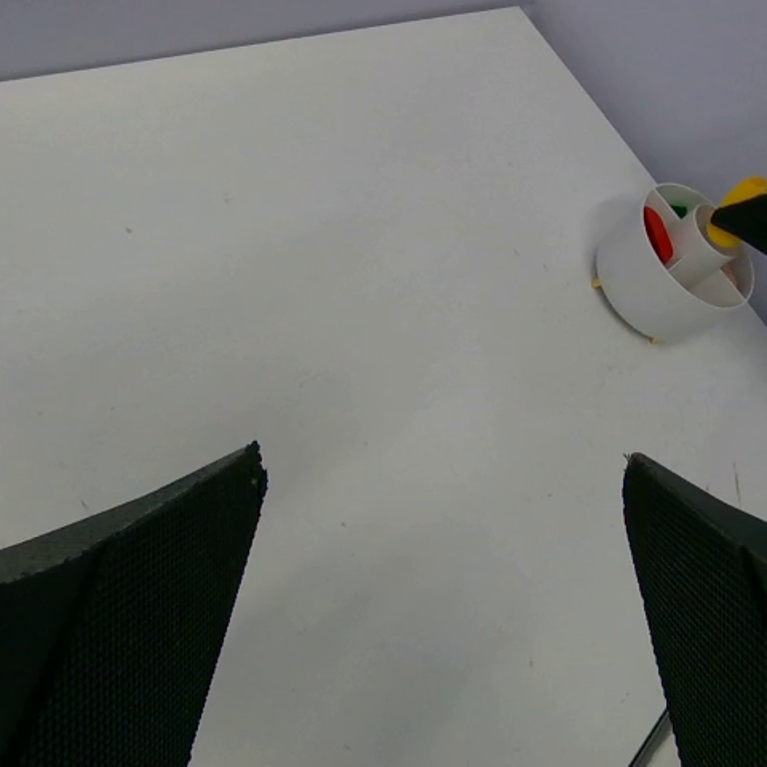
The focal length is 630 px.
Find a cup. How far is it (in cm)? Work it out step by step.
Position in the image: (663, 285)
Edge pixels: (609, 304), (709, 237)
Apparent size = √((709 - 609)² + (304 - 237)²) = 120 px
Real size ≈ 11.5 cm
Depth = focal length · real size / apparent size = 630 · 11.5 / 120 = 60.4 cm
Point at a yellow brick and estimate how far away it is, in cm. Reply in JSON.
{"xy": [723, 235], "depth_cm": 60.1}
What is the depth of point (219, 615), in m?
0.125
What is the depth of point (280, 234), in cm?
51.8
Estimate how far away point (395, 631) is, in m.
0.437
